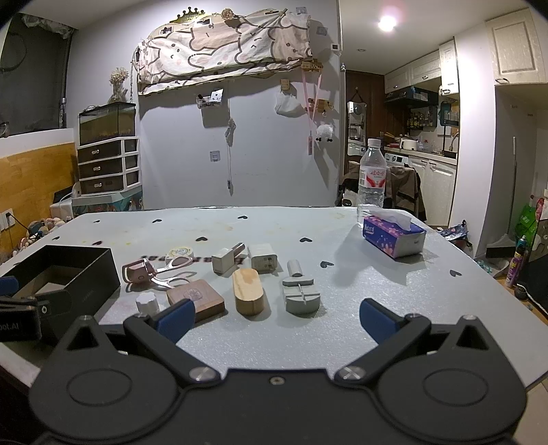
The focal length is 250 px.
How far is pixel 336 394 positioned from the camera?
47mm

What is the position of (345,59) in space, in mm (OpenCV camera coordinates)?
(778, -2104, 2404)

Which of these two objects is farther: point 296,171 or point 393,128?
point 393,128

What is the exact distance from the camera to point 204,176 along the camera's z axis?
51.28 inches

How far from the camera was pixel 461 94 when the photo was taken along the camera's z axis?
1.329 meters

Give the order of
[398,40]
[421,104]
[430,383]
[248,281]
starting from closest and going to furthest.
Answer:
1. [430,383]
2. [248,281]
3. [398,40]
4. [421,104]

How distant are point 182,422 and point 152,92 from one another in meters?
1.480

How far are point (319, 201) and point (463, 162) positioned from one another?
121.8 cm

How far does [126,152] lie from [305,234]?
108.7 cm

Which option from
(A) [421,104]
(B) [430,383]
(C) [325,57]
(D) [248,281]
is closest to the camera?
(B) [430,383]

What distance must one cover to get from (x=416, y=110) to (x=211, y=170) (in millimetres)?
2869

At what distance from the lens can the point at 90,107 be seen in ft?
3.186

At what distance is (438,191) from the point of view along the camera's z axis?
1.847 m

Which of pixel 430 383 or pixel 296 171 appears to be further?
pixel 296 171

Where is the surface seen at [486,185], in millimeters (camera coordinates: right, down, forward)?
(1360, -341, 1241)

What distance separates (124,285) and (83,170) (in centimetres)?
114.6

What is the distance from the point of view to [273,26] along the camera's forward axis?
968 millimetres

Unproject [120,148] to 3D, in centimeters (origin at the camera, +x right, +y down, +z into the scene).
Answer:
(-78.8, -44.3, 103.3)

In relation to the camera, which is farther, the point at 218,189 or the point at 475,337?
the point at 218,189

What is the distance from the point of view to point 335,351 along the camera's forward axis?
25.6 centimetres

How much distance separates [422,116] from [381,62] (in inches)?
33.68

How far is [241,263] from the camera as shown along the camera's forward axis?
448mm

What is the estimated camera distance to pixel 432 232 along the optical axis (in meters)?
0.577
